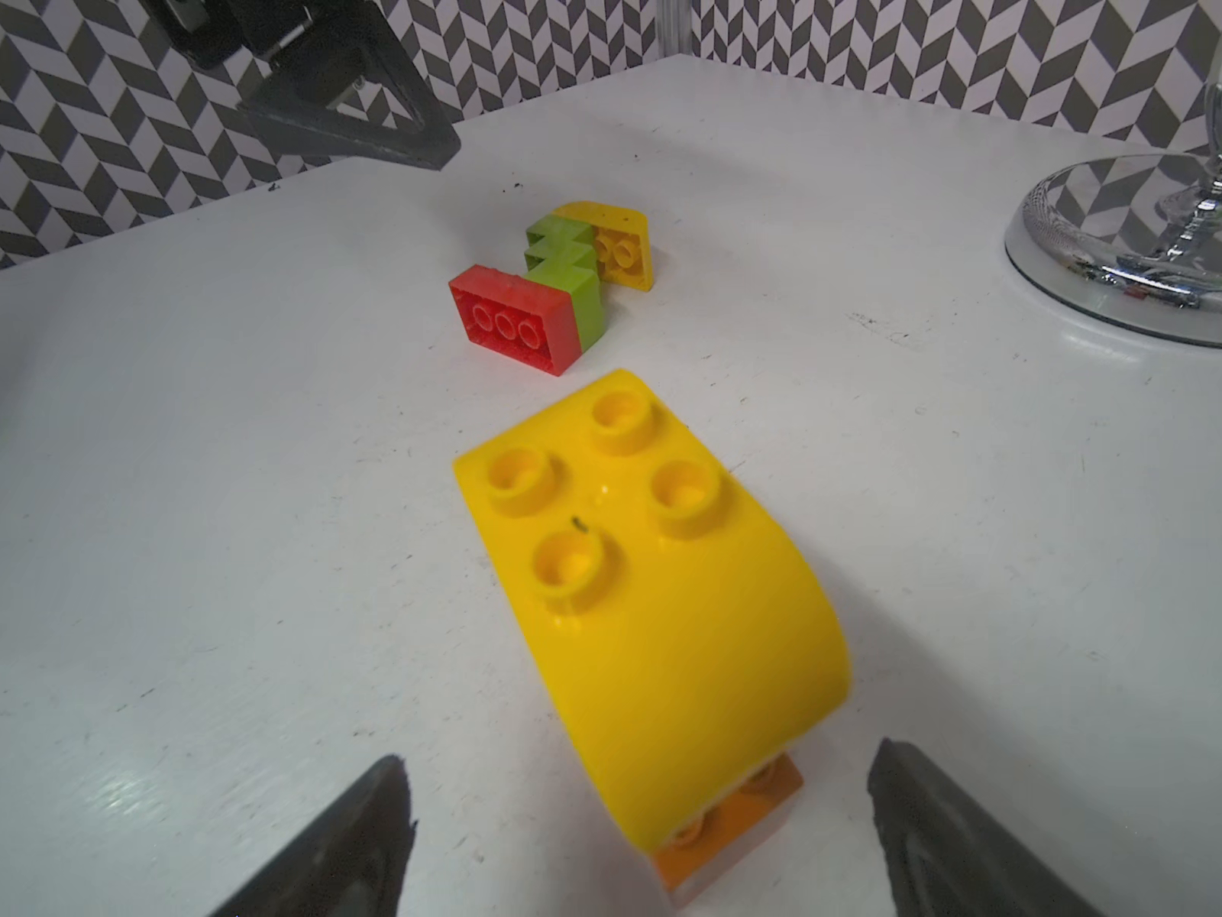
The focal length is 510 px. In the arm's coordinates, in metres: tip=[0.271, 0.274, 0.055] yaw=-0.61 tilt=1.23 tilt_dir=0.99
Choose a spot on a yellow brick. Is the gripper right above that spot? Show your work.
Yellow brick: at (656, 596)
Spot straight below the gripper: (630, 824)
Offset right in the picture ~ 0.006 m
Offset up in the picture ~ 0.008 m
Picture right, in the arm's axes = (cos(yaw), sin(yaw)) = (cos(-0.61), sin(-0.61)) = (0.820, -0.573)
Picture up, in the arm's axes = (-sin(yaw), cos(yaw)) = (0.573, 0.820)
Move = offset right * picture right + offset up * picture up = 0.006 * (0.820, -0.573) + 0.008 * (0.573, 0.820) = (0.010, 0.003) m
Target = tip + move = (0.271, 0.274) + (0.010, 0.003) = (0.281, 0.277) m
Length of the move = sqrt(0.010**2 + 0.003**2) = 0.010 m
Lined up (within 0.02 m)? 0.010 < 0.02, so yes
